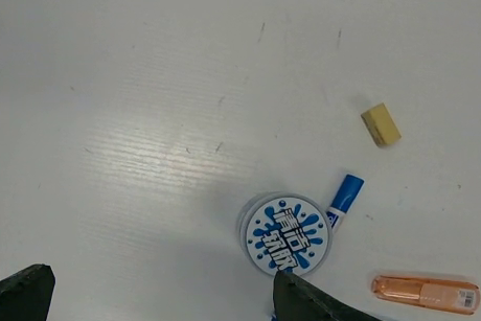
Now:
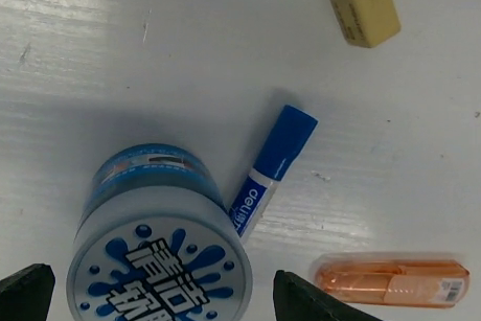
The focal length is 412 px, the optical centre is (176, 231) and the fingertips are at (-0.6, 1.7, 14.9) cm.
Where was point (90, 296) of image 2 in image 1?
[253, 236]
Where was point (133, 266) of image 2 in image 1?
[275, 221]
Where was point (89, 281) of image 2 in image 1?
[254, 227]
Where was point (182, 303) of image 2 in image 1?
[297, 245]
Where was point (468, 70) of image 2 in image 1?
[447, 162]
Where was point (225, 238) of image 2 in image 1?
[319, 211]
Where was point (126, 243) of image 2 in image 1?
[274, 209]
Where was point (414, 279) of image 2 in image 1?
[438, 287]
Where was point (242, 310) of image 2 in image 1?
[327, 254]
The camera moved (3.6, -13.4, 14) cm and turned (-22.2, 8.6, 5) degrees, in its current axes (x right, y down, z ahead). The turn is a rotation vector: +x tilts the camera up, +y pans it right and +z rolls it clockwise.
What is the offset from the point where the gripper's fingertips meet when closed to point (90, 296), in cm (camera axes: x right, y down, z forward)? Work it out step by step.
In image 1: (253, 236)
Lens distortion: small
Corrected for the turn = (253, 236) rotated by (22.2, -8.6, -5) degrees = (186, 65)
Parallax in y = 65 - 296 = -231 px
Pixels from centre = 65 - 231 = -166 px
Depth = (focal length * move down - pixels from centre * move ahead) / parallax = (412 * (-13.4) - (-166) * 14) / (-231) = (-5520.8 - (-2324)) / (-231) = -3196.8 / (-231) = 13.8 cm
Right of the camera = (x - centre x) * depth / focal length = (90 - 176) * 13.8 / 412 = -2.9 cm
Down from the camera = (y - centre y) * depth / focal length = (296 - 231) * 13.8 / 412 = 2.2 cm
From the fingertips = (right, down, depth) - fingertips = (-2.9, 2.2, 13.8) - (-0.6, 1.7, 14.9) = (-2.3, 0.5, -1.1) cm
Would the fingertips close on that exact spot? maybe
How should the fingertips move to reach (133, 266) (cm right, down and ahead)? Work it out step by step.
In image 1: (275, 221)
Lens distortion: small
Corrected for the turn = (275, 221) rotated by (22.2, -8.6, -5) degrees = (208, 47)
Parallax in y = 47 - 266 = -219 px
Pixels from centre = 47 - 231 = -184 px
Depth = (focal length * move down - pixels from centre * move ahead) / parallax = (412 * (-13.4) - (-184) * 14) / (-219) = (-5520.8 - (-2576)) / (-219) = -2944.8 / (-219) = 13.4 cm
Right of the camera = (x - centre x) * depth / focal length = (133 - 176) * 13.4 / 412 = -1.4 cm
Down from the camera = (y - centre y) * depth / focal length = (266 - 231) * 13.4 / 412 = 1.1 cm
From the fingertips = (right, down, depth) - fingertips = (-1.4, 1.1, 13.4) - (-0.6, 1.7, 14.9) = (-0.8, -0.6, -1.5) cm
Would the fingertips close on that exact spot? maybe
